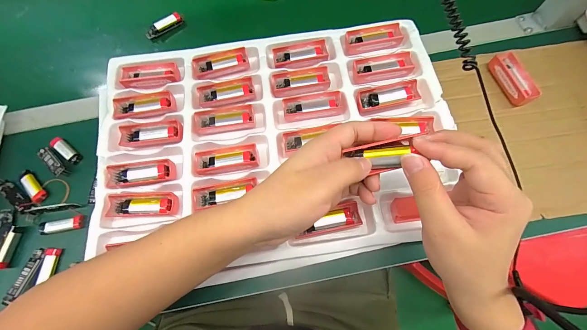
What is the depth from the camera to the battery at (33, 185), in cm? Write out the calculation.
Edge pixels: (22, 173), (43, 201)
True size across the line of sight ≈ 4.9 cm
Size in pixels = √((43 − 22)² + (201 − 173)²) = 35 px
Focal length ≈ 270 px
Depth = focal length × true size ÷ size in pixels = 270 × 4.9 ÷ 35 = 37.8 cm
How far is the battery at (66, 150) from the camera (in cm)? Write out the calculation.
Edge pixels: (52, 139), (79, 162)
True size across the line of sight ≈ 5.4 cm
Size in pixels = √((79 − 52)² + (162 − 139)²) = 35 px
Depth = focal length × true size ÷ size in pixels = 270 × 5.4 ÷ 35 = 41.7 cm
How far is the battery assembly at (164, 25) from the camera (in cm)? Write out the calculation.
Edge pixels: (145, 35), (181, 17)
True size across the line of sight ≈ 7.2 cm
Size in pixels = √((181 − 145)² + (35 − 17)²) = 40 px
Depth = focal length × true size ÷ size in pixels = 270 × 7.2 ÷ 40 = 48.6 cm
